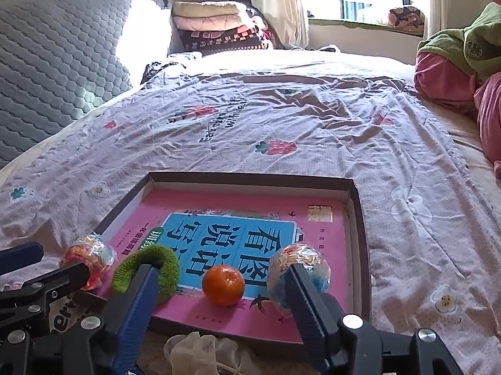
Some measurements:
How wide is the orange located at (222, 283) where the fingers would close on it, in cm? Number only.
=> 3.8
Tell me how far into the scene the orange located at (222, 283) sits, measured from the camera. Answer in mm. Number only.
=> 224
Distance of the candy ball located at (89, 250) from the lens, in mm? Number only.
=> 248
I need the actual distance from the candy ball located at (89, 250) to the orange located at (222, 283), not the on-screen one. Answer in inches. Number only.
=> 5.5
